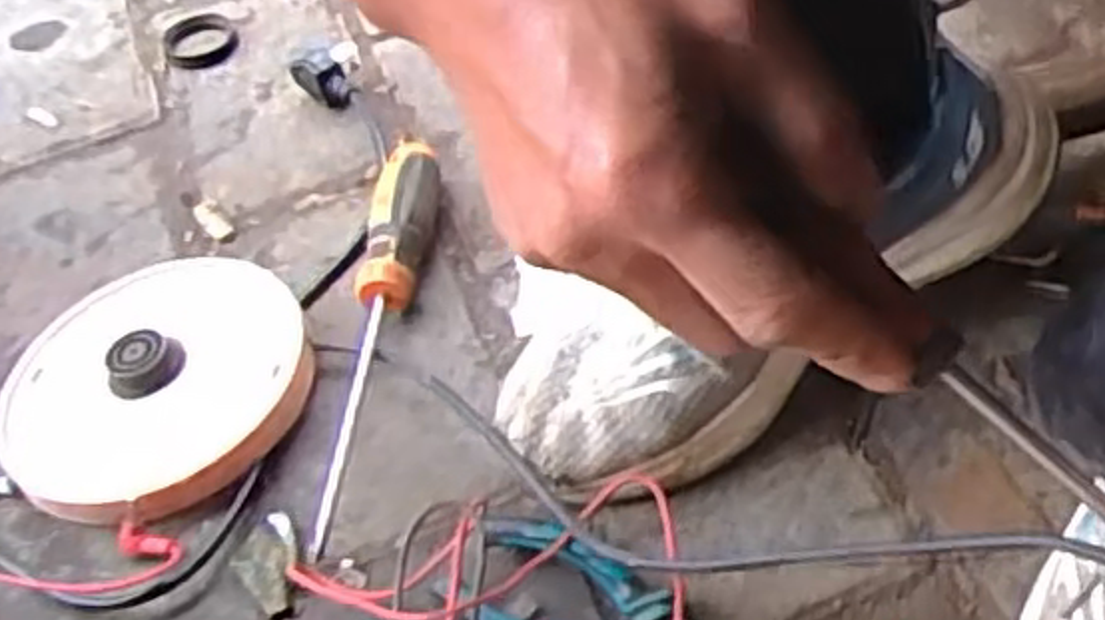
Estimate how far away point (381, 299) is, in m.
0.57
